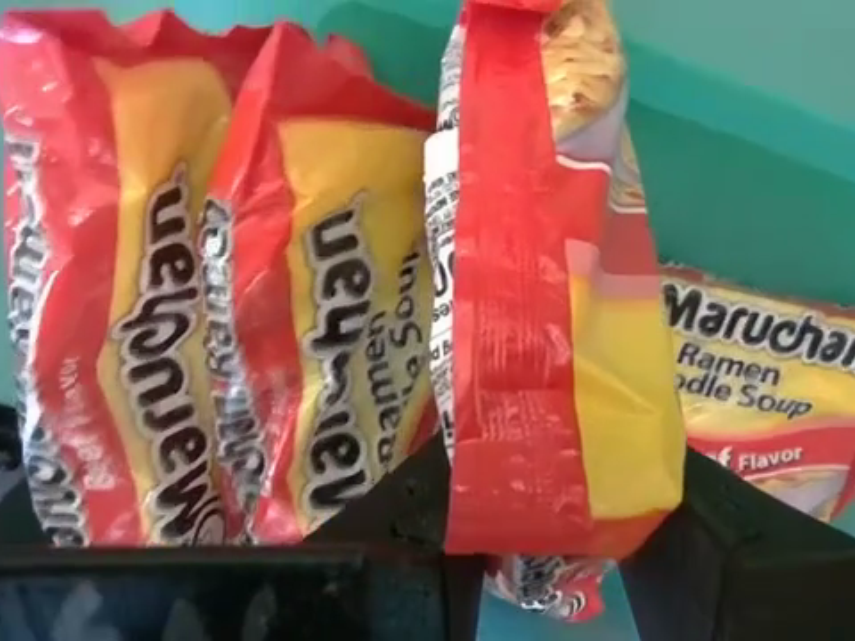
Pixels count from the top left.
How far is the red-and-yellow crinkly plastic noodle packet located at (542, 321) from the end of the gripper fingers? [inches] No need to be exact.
Around 2 inches, I'd say.
